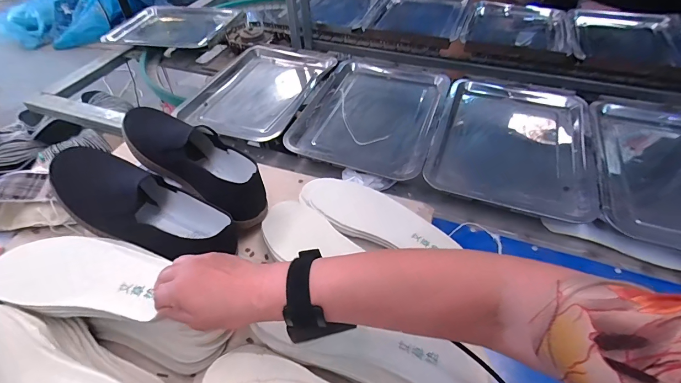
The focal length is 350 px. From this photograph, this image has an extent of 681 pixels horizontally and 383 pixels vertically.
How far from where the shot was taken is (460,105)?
74.5 cm

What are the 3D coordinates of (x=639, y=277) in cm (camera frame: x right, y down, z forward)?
(44.2, 12.8, 51.5)

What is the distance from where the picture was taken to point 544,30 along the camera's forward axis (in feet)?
3.467

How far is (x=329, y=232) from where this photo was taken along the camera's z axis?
19.80 inches

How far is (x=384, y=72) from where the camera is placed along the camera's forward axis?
33.80 inches

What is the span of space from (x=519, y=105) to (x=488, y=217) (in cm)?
31.9

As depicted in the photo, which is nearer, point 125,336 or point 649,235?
point 125,336

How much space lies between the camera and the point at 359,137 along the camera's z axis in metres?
0.700

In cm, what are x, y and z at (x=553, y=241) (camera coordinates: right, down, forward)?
(33.9, 8.0, 55.3)

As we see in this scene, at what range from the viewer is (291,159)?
0.703m

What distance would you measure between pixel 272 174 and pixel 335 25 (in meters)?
0.645

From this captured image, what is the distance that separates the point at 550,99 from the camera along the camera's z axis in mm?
745

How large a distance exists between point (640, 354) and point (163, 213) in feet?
1.692

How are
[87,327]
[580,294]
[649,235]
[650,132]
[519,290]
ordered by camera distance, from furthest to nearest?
[650,132], [649,235], [87,327], [519,290], [580,294]

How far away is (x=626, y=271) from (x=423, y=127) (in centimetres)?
40.6

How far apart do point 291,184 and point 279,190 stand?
0.022 metres

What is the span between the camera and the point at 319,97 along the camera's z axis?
2.545 ft

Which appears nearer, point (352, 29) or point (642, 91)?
point (642, 91)

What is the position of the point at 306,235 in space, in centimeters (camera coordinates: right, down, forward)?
(-5.0, 6.3, 50.2)

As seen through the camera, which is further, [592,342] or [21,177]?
[21,177]

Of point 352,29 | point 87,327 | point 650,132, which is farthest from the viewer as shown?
point 352,29

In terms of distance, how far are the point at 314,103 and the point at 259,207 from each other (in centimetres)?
33.6

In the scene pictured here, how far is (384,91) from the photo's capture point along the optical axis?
2.677 feet
